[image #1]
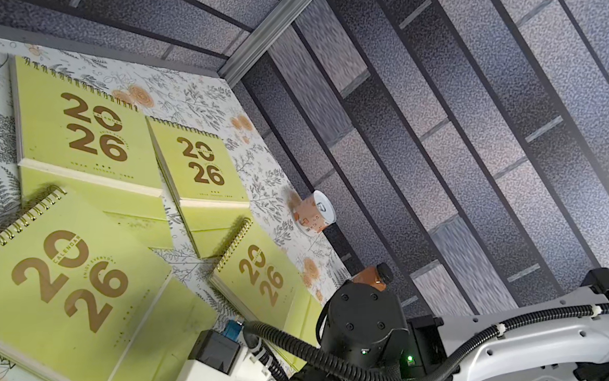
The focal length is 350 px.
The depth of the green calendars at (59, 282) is 0.322 m.
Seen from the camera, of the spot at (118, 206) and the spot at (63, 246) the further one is the spot at (118, 206).
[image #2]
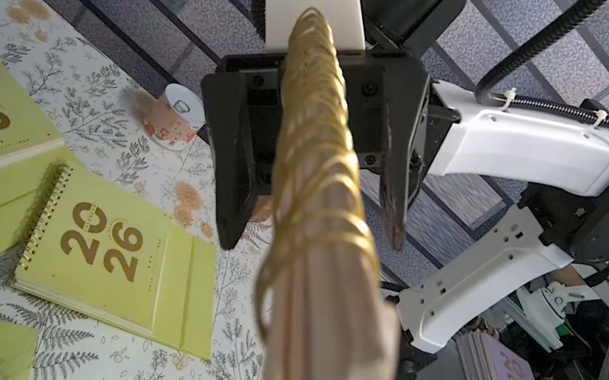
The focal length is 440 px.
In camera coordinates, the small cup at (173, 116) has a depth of 0.634 m.
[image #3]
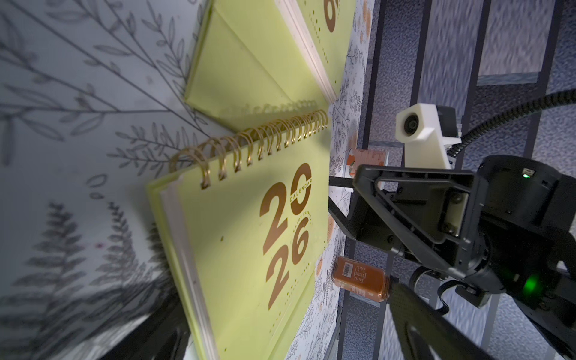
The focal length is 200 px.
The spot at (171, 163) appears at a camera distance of 0.080 m.
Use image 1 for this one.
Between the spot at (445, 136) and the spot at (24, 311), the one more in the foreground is the spot at (24, 311).
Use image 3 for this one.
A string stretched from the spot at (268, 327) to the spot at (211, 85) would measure 0.147 m.
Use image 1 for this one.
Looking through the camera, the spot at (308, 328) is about 0.569 m away.
